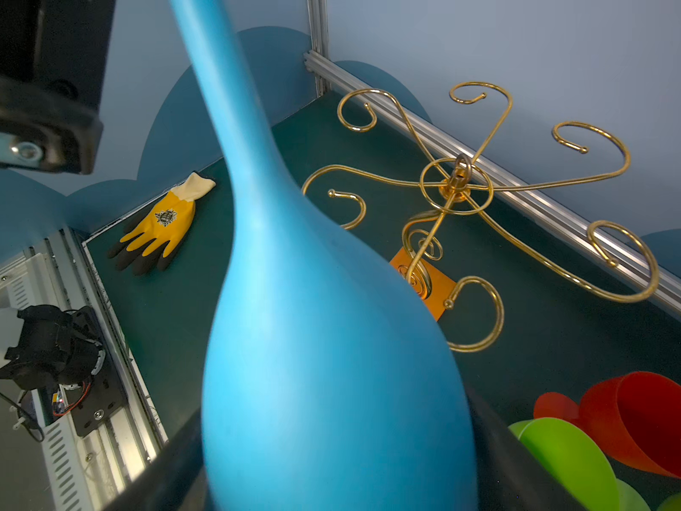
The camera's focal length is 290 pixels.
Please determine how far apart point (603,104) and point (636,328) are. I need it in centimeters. 34.3
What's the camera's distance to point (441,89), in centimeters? 58.7
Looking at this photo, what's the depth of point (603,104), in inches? 16.0
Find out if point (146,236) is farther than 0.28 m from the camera Yes
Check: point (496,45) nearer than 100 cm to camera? Yes
